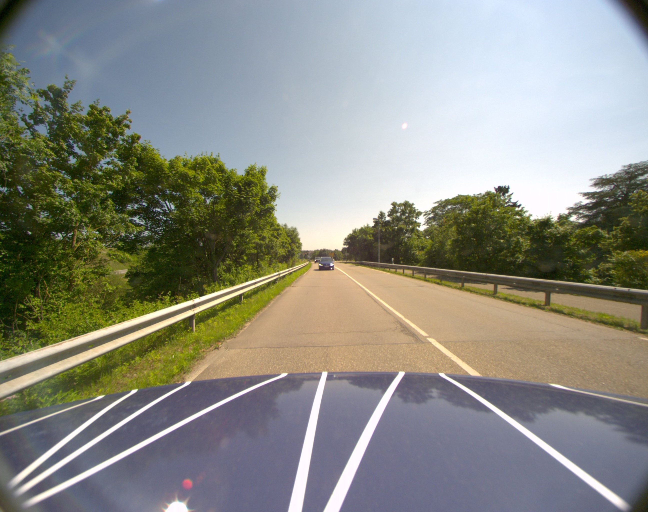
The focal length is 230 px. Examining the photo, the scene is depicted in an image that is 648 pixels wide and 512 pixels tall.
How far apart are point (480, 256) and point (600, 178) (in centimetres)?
5197

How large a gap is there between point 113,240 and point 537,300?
16.7 m

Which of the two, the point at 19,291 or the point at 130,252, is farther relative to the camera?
the point at 130,252

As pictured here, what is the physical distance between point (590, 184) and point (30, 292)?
75.9m

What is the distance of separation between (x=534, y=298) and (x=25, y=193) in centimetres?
1711

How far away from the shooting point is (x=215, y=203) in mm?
16847

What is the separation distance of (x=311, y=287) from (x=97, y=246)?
8.43 m

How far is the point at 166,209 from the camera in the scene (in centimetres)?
1289

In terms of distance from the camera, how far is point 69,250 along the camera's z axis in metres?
6.87

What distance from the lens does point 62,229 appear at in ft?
18.5

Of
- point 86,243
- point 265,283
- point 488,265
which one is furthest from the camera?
point 488,265

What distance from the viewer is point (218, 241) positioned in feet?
58.7

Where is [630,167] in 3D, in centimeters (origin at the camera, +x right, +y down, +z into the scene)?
(5517, -1648, 4118)

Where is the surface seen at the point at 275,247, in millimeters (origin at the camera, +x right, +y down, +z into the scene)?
(-5605, -1191, 25382)

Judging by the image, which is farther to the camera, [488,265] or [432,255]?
[432,255]

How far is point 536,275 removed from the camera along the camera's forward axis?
40.3ft

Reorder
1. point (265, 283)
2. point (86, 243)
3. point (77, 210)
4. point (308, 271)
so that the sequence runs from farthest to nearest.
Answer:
point (308, 271) → point (265, 283) → point (86, 243) → point (77, 210)

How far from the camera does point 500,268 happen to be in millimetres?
14837

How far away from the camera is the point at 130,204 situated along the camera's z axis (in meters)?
12.5

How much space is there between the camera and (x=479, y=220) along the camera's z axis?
1782 centimetres

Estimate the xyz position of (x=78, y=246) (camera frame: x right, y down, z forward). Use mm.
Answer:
(-8203, -399, 7554)

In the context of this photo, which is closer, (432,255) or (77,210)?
(77,210)

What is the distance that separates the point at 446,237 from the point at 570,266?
11.9 meters
